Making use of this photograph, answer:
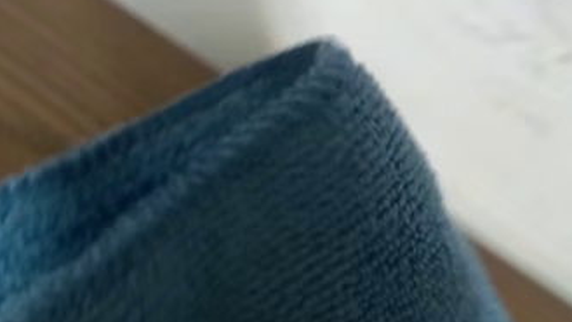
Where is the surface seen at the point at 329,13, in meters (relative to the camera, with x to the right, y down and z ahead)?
(0.020, -0.066, 0.261)

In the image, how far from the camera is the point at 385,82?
28.2cm

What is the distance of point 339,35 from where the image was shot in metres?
0.269

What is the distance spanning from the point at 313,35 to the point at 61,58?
11.3 cm

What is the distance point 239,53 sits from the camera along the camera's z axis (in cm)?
27.9

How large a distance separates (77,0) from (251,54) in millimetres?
82

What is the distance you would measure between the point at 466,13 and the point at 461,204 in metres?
0.128

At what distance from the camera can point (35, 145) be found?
20.4cm

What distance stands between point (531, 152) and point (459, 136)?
0.122 ft

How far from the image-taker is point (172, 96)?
0.241 metres

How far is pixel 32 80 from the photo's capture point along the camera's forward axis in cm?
21.3

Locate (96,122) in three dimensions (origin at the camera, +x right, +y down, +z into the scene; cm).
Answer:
(-7.2, -1.4, 21.9)

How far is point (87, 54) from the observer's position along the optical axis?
0.229 meters

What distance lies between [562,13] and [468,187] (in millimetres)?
117

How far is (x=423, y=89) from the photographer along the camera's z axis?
0.912 feet

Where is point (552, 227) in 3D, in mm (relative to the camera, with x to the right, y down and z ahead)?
(156, 39, 322)

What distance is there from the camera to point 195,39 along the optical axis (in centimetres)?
27.0

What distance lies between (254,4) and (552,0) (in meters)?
0.127
